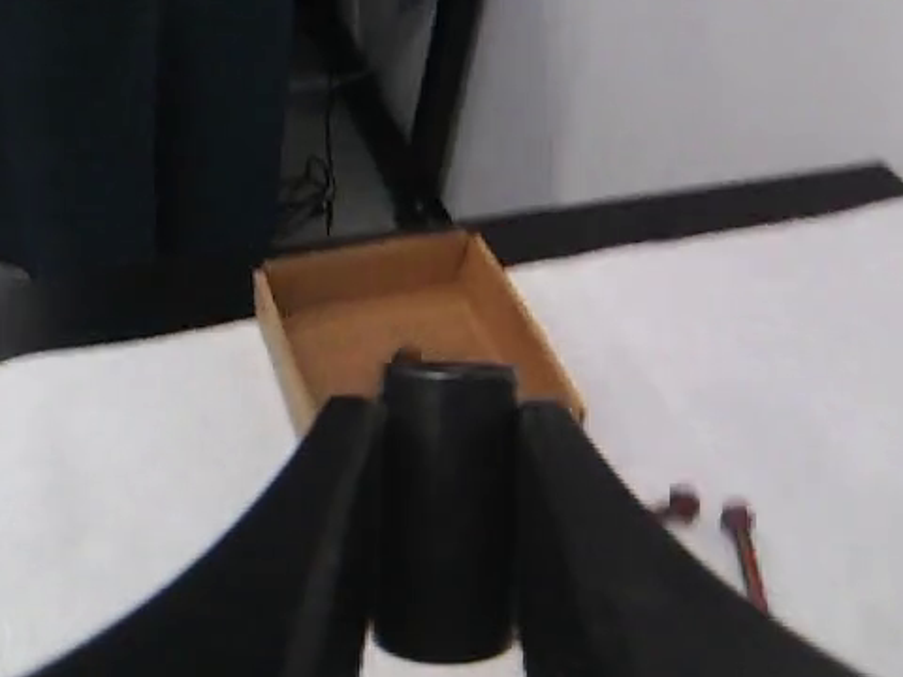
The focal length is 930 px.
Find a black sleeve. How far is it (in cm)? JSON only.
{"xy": [441, 529], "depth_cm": 11.1}
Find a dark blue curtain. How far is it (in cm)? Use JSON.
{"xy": [100, 15], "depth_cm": 97.6}
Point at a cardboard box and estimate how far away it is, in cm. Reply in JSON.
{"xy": [371, 324], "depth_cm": 59.9}
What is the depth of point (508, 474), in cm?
11.6
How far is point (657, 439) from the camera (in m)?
0.576
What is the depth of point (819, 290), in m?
0.716
